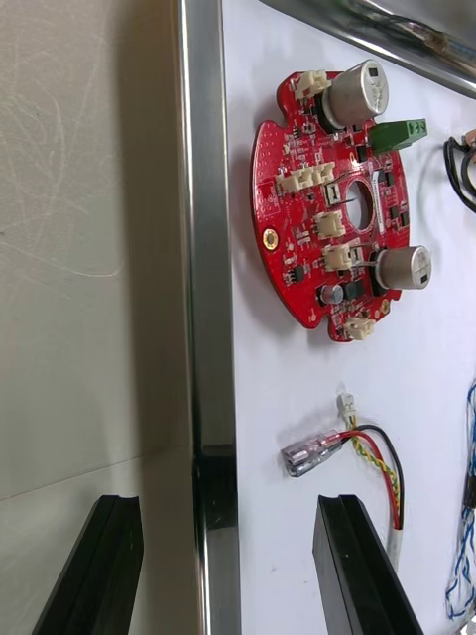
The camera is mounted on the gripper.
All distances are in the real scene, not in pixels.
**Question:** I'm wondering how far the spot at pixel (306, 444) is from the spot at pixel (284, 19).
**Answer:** 15.1 centimeters

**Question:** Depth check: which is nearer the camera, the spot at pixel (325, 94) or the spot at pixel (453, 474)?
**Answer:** the spot at pixel (325, 94)

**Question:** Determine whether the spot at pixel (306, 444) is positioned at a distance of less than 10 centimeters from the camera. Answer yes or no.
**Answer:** no

